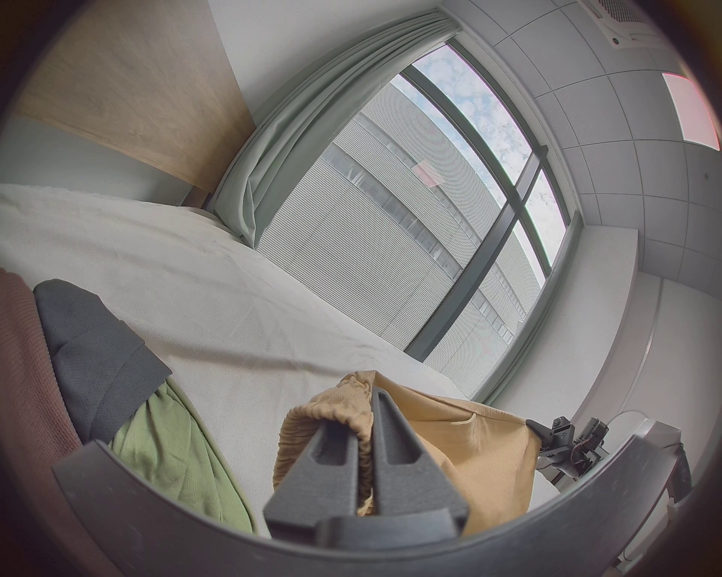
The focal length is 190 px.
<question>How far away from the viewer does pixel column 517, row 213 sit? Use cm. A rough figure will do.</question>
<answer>It's 130 centimeters away.</answer>
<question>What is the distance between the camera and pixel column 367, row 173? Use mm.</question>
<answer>About 1026 millimeters from the camera.</answer>
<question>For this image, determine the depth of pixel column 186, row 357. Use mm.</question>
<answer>Looks like 171 millimeters.</answer>
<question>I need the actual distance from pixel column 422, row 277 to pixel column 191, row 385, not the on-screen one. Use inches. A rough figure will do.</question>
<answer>~52 inches</answer>
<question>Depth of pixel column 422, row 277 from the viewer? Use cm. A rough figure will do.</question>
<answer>130 centimeters from the camera.</answer>
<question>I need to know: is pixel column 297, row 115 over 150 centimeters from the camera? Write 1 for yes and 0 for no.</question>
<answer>0</answer>
